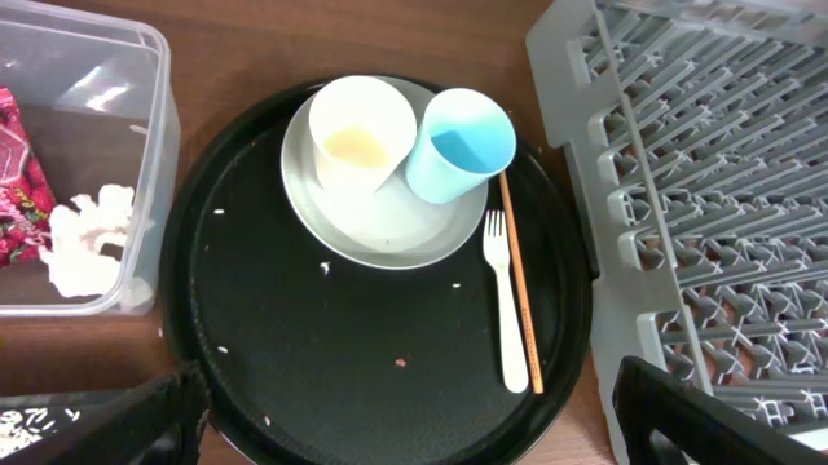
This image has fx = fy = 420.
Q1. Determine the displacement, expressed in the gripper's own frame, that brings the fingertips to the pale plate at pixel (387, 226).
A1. left by 0.9 inches, down by 3.4 inches, forward by 10.5 inches

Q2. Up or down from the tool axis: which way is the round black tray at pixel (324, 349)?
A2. down

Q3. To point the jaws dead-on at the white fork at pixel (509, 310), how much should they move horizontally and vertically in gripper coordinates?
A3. right by 3.3 inches, down by 6.1 inches

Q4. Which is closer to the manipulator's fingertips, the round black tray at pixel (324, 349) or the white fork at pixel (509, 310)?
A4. the round black tray

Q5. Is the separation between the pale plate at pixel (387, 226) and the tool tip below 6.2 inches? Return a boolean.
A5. false

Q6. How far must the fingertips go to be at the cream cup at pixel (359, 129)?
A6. approximately 11.3 inches

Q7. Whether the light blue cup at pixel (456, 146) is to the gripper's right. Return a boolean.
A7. true

